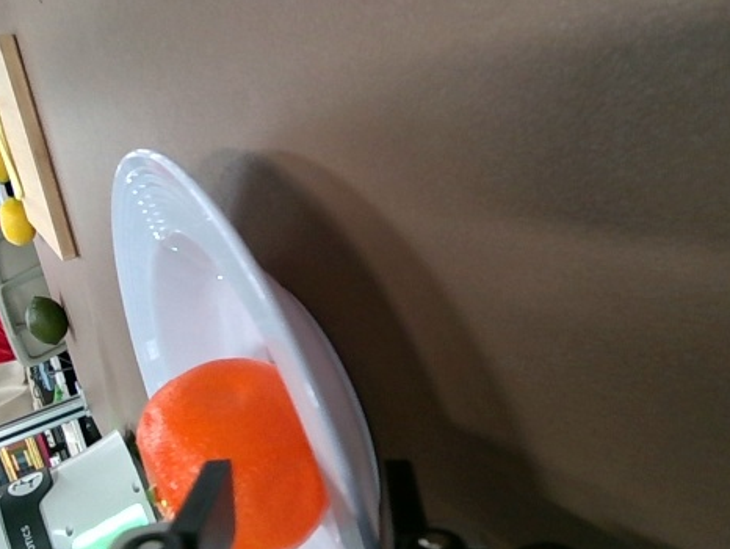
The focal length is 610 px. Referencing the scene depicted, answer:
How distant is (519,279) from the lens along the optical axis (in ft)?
0.398

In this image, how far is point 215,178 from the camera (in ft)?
0.795

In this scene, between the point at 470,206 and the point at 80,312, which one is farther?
the point at 80,312

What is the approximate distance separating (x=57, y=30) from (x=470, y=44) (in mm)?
405

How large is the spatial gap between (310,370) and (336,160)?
0.195 feet

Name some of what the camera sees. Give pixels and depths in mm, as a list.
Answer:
- plate (180, 269): 240 mm

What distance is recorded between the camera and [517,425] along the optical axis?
134 millimetres

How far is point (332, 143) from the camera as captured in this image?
0.535ft

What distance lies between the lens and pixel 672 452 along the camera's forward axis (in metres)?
0.104

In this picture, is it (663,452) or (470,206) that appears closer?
(663,452)

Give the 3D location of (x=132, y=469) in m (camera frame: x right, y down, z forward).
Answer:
(-0.263, 0.221, 0.677)

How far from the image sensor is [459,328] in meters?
0.142

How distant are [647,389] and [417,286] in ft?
0.198

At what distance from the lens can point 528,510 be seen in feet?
0.458

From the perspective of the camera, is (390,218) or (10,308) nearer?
(390,218)

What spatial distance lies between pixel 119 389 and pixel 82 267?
148mm

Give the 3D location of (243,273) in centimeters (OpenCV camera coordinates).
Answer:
(-2.8, 0.0, 14.1)

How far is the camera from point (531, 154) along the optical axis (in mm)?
110
